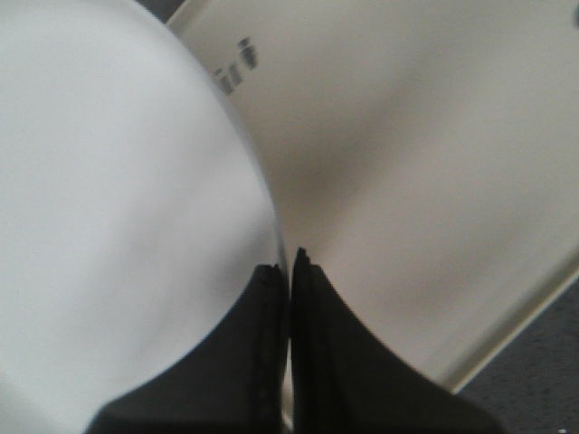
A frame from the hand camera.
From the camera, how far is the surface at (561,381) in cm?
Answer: 22.5 centimeters
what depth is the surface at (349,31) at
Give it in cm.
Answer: 25.6 centimeters
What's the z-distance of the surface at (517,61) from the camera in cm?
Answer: 24.0 centimeters
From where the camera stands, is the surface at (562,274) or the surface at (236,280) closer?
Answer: The surface at (236,280)
